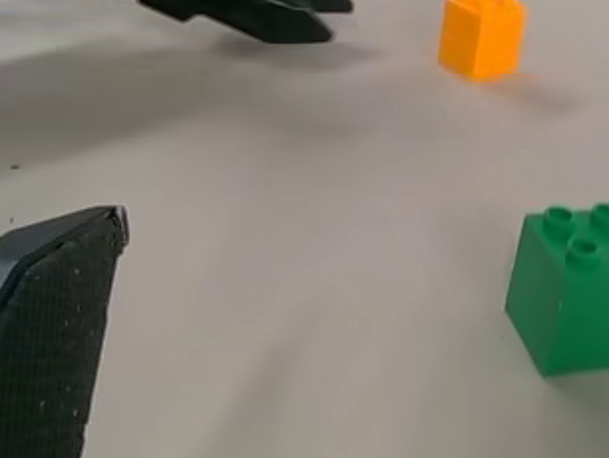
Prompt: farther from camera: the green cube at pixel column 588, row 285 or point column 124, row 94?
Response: point column 124, row 94

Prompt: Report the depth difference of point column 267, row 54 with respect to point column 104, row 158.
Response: ~8.9 cm

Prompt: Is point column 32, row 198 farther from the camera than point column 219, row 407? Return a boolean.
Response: true

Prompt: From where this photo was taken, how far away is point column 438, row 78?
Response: ~39.7 cm

